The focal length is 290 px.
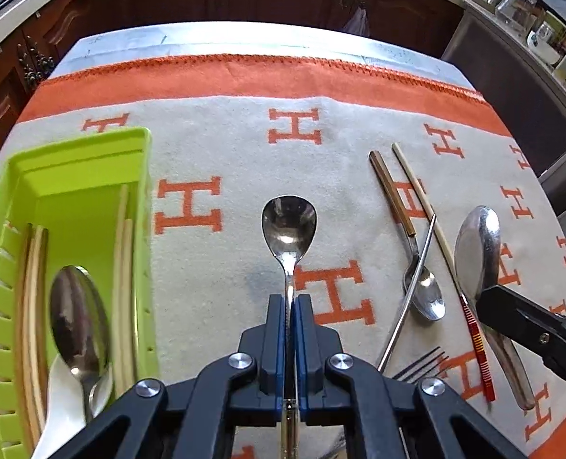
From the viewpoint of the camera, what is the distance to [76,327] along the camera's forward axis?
4.49 inches

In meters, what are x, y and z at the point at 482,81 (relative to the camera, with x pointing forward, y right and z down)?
(0.637, 0.590, -0.438)

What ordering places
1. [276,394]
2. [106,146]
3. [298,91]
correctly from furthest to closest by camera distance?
[298,91], [106,146], [276,394]

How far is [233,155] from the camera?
218 mm

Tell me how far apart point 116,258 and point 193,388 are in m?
0.123

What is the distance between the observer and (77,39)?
17.65 inches

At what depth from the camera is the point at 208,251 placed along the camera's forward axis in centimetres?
17.9

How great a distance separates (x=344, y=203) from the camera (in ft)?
0.699

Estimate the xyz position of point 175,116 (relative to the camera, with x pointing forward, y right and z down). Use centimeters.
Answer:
(23.0, -9.4, -9.9)

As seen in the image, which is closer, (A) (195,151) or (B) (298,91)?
(A) (195,151)

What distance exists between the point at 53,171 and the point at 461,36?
1070mm

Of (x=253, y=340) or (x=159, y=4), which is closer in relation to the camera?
(x=253, y=340)

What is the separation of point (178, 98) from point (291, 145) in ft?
0.384

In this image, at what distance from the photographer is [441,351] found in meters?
0.169

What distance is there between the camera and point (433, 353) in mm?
168

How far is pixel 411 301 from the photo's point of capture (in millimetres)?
178

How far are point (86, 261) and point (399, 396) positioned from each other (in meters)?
0.186

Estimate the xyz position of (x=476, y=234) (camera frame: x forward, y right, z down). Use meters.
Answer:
(0.127, 0.099, 0.002)

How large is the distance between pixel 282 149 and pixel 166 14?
0.750 meters

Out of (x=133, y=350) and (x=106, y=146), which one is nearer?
(x=133, y=350)

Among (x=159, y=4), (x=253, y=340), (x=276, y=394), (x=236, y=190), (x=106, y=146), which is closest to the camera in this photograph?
(x=276, y=394)

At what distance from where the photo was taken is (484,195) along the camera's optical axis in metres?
0.253

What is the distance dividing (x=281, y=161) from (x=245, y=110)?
6.6 centimetres
